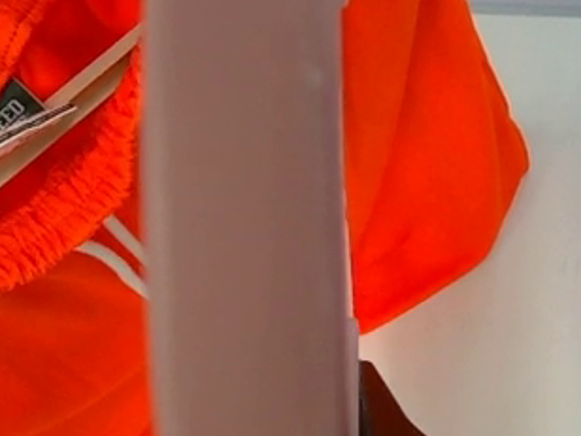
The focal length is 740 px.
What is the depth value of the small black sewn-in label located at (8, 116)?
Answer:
The small black sewn-in label located at (8, 116) sits about 10.8 inches away.
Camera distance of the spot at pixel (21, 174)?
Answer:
Looks like 11.5 inches.
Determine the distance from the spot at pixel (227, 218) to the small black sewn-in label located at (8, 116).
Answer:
Around 9.6 inches, point to point.
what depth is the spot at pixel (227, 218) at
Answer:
Close to 2.1 inches.
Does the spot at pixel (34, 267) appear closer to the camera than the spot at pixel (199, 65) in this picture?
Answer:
nope
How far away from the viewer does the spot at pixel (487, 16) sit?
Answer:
Somewhere near 27.1 inches.
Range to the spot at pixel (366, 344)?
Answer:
Around 22.1 inches.
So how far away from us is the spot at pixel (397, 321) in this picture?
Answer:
Looks like 22.3 inches.
